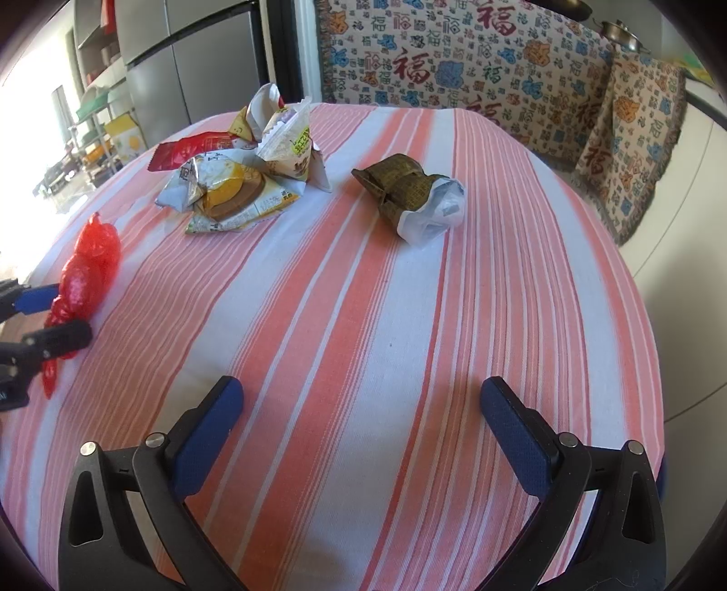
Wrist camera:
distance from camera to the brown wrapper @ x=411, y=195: 142 millimetres
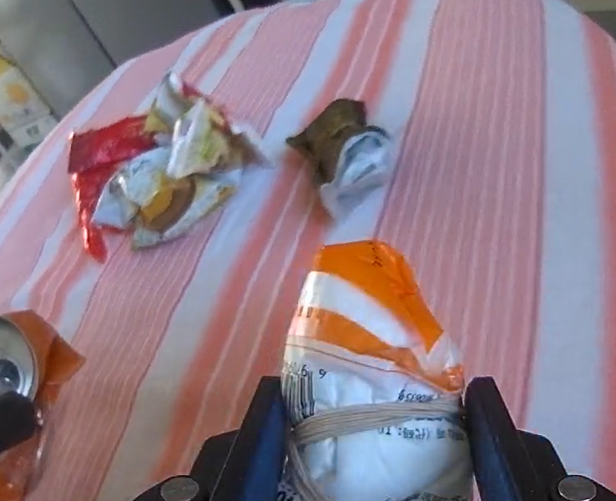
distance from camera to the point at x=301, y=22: 442 millimetres
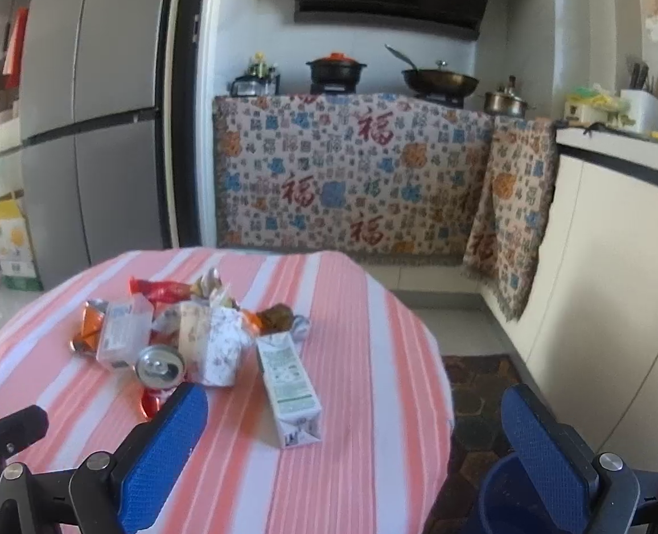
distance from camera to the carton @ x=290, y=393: 273 millimetres
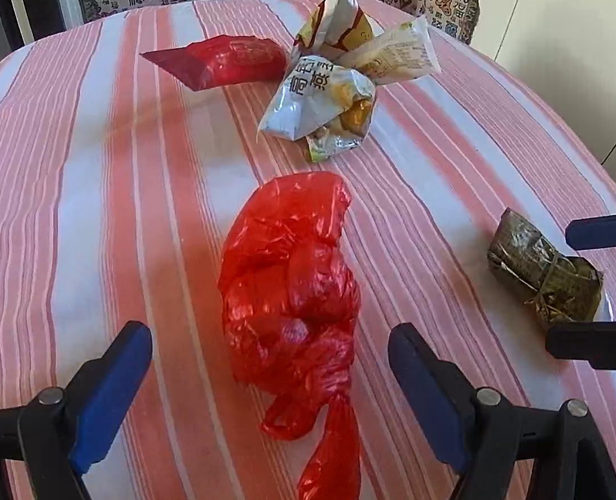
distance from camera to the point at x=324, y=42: 183 millimetres
